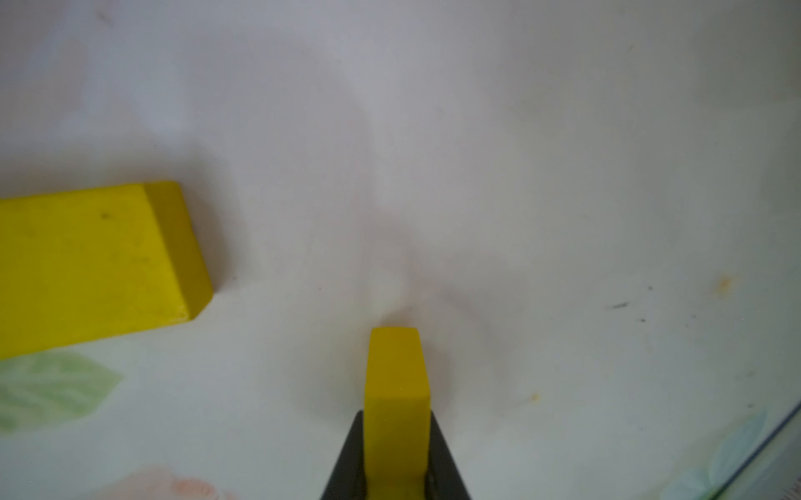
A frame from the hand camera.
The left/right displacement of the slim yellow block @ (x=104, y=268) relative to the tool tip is 6 centimetres to the left.
